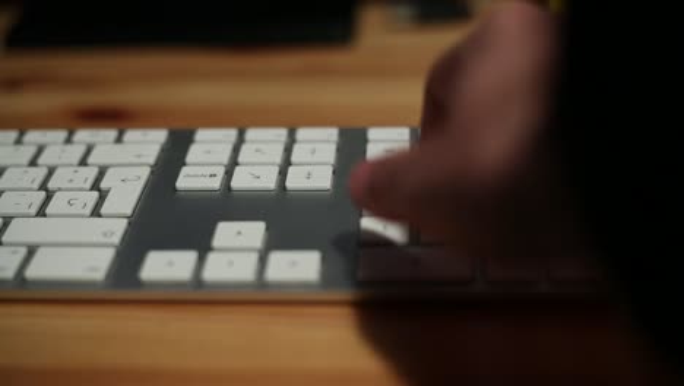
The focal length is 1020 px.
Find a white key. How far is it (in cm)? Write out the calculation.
Position in the image: (411, 265)
Endpoints: (357, 263), (471, 268)
Span in pixels = √((471 − 357)² + (268 − 263)²) = 114 px
True span ≈ 3.4 cm
Distance = focal length × true span / span in pixels = 1020 × 3.4 / 114 = 30.4 cm
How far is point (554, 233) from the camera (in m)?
0.257
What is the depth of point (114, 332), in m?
0.302
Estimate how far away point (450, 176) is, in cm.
26.7
